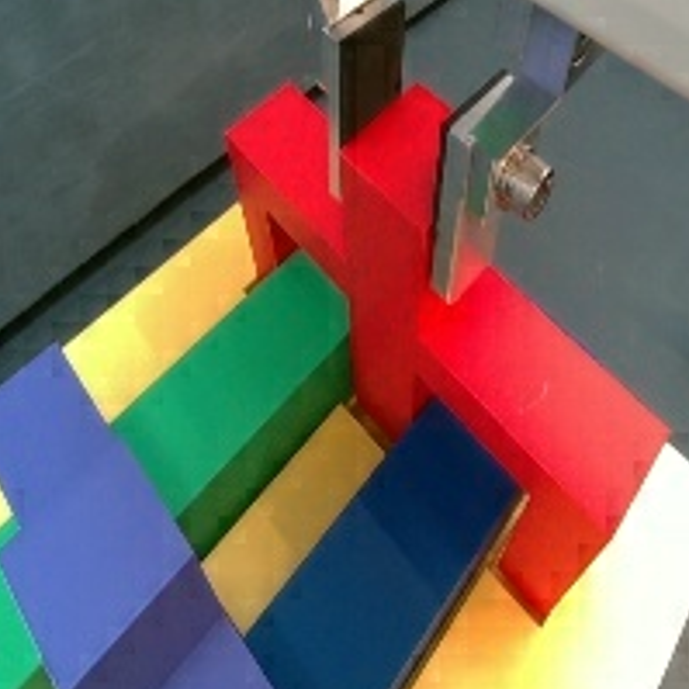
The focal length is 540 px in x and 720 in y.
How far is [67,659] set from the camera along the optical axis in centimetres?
11.1

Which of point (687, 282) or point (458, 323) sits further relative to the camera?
point (687, 282)

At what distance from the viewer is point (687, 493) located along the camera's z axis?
19.8 centimetres

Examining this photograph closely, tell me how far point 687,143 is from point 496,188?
34.8cm

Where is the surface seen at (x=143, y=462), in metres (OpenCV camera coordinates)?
(-0.065, 0.029, 0.181)

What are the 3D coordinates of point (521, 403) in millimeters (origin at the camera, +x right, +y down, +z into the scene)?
(48, 12, 145)

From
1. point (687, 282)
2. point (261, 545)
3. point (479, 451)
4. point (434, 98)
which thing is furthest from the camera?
point (687, 282)

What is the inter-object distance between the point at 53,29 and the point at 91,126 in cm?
4.2

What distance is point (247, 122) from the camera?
19.5cm

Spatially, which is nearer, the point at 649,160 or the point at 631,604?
the point at 631,604

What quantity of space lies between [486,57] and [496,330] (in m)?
0.321

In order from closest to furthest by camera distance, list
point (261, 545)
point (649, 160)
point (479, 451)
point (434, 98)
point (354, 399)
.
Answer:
point (434, 98) → point (479, 451) → point (261, 545) → point (354, 399) → point (649, 160)

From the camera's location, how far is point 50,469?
0.164m

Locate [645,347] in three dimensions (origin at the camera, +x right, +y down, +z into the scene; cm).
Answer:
(16.8, 0.2, 29.3)

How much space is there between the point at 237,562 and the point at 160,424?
1.75 inches

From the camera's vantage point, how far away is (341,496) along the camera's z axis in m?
0.202

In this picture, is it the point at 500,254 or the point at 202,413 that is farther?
the point at 500,254

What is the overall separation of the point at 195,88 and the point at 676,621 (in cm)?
32.8

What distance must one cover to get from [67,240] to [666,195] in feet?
1.227

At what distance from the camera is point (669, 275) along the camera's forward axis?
31.6 cm

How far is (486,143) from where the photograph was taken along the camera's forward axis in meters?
0.103

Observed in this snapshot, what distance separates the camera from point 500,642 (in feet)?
0.585

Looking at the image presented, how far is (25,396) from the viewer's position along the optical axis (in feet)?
0.574
